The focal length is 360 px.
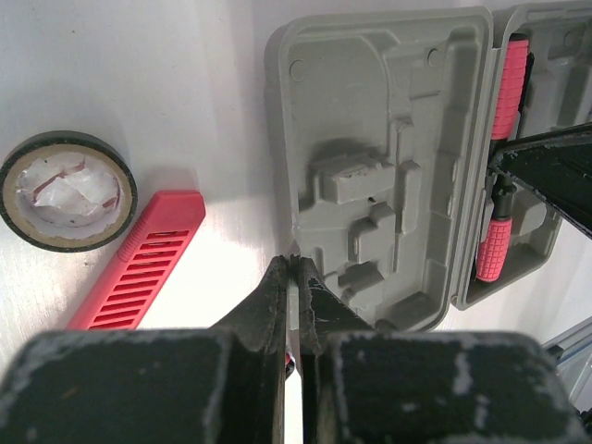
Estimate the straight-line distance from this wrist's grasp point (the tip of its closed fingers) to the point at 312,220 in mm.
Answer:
35

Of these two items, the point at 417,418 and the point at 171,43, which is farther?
the point at 171,43

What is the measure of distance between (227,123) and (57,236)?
7.7 centimetres

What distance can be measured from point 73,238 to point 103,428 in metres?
0.121

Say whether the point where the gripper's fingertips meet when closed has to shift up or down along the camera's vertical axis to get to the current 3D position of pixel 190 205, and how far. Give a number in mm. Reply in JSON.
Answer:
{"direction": "up", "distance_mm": 26}

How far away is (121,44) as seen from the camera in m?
0.123

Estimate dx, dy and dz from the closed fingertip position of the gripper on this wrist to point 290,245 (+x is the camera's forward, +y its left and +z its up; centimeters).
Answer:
(1.9, 0.1, 0.8)

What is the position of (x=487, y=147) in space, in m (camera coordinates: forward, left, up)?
(0.210, -0.110, 0.044)

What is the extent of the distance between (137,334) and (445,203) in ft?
0.701

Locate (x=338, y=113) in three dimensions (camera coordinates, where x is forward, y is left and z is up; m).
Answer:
(0.167, -0.018, 0.051)

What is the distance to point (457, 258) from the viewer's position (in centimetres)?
23.9

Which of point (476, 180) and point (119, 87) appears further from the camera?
point (476, 180)

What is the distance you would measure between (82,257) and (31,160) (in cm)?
4.5

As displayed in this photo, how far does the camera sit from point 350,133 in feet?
0.571

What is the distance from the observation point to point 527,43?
0.191 metres

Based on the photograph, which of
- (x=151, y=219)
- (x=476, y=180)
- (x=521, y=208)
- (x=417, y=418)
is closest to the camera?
(x=417, y=418)

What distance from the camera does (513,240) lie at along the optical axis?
1.004 feet

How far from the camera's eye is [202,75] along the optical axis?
5.50 inches

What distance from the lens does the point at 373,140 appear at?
182mm

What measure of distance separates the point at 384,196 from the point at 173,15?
0.129 metres

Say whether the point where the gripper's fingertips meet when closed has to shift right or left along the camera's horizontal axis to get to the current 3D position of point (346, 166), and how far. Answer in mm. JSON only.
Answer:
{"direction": "right", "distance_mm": 25}

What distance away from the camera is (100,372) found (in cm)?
3.2

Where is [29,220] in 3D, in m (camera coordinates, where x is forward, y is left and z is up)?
(0.121, 0.092, 0.001)

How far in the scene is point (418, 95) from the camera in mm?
187

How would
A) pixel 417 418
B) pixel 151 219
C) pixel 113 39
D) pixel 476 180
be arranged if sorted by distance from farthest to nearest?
1. pixel 476 180
2. pixel 151 219
3. pixel 113 39
4. pixel 417 418

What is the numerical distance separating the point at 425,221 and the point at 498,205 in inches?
2.30
